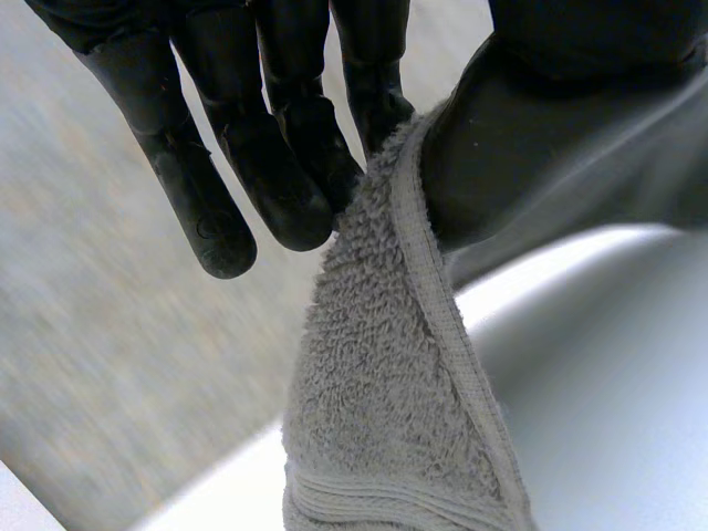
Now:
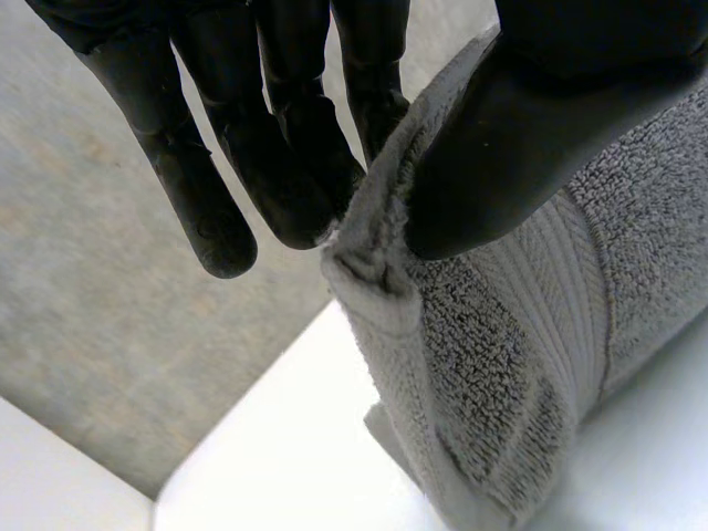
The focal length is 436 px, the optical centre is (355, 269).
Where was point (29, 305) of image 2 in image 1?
[15, 304]
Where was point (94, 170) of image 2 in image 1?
[127, 168]
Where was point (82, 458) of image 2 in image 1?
[28, 496]
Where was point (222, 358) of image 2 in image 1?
[218, 405]
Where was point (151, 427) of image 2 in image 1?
[118, 470]
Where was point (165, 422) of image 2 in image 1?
[136, 467]
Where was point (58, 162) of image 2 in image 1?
[89, 151]
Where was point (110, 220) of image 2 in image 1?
[130, 226]
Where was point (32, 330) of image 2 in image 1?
[12, 333]
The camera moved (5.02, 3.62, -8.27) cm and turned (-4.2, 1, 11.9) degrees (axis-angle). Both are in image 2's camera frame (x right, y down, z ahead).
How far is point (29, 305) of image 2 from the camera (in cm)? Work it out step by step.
Same point in image 1: (15, 304)
Lens distortion: small
Without the rotation = (15, 304) rotated by (4.2, -1, -11.9) degrees = (17, 343)
Parallax in y = 343 − 305 = 38 px
Pixels from centre = 343 − 269 = 74 px
Depth = (focal length × move down − pixels from centre × move ahead) / parallax = (436 × 3.62 − 74 × (-8.27)) / 38 = (1578.32 − (-611.98)) / 38 = 2190.3 / 38 = 57.6 cm
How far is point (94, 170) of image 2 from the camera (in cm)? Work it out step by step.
Same point in image 1: (127, 168)
Lens distortion: small
Without the rotation = (127, 168) rotated by (4.2, -1, -11.9) degrees = (94, 185)
Parallax in y = 185 − 170 = 15 px
Pixels from centre = 185 − 269 = -84 px
Depth = (focal length × move down − pixels from centre × move ahead) / parallax = (436 × 3.62 − (-84) × (-8.27)) / 15 = (1578.32 − 694.68) / 15 = 883.64 / 15 = 58.9 cm
